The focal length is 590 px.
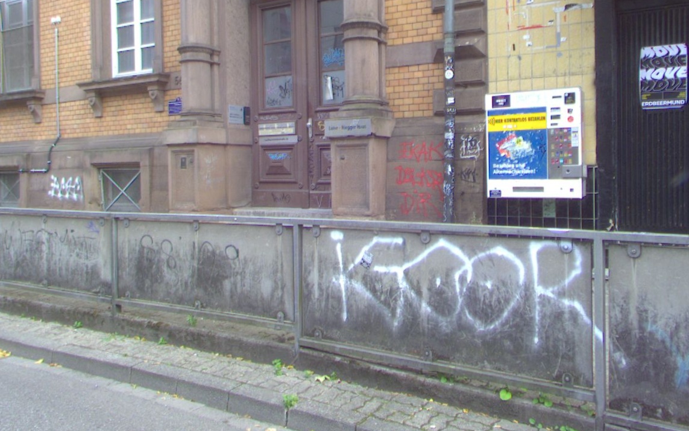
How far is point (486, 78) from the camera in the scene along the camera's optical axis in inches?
251

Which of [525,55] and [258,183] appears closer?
[525,55]

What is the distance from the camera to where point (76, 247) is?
5661 millimetres

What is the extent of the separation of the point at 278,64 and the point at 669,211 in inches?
237

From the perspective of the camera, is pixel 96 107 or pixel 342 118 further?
pixel 96 107

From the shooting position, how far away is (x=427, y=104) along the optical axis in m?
6.83

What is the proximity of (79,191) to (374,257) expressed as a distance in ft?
24.1

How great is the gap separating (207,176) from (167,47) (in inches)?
86.5

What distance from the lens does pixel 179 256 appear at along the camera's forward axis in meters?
4.99

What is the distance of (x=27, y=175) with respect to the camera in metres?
10.3

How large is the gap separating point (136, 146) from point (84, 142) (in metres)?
1.37

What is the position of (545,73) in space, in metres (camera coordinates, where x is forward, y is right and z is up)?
(6.10, 2.12, 1.43)

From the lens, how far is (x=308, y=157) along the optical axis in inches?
324

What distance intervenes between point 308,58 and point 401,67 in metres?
1.78

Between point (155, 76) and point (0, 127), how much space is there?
439cm

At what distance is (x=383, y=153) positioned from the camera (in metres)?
6.78

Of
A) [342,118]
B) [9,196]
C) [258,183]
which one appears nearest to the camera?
[342,118]

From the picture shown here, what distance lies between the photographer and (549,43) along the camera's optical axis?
6.10 meters

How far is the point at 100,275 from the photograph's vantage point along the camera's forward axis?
218 inches

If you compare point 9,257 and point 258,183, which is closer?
point 9,257

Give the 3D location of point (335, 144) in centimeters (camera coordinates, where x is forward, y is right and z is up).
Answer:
(685, -10, 79)

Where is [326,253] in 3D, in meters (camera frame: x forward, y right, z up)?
(4.16, -0.12, -0.25)

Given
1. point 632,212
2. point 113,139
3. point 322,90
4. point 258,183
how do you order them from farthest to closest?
point 113,139 > point 258,183 > point 322,90 > point 632,212
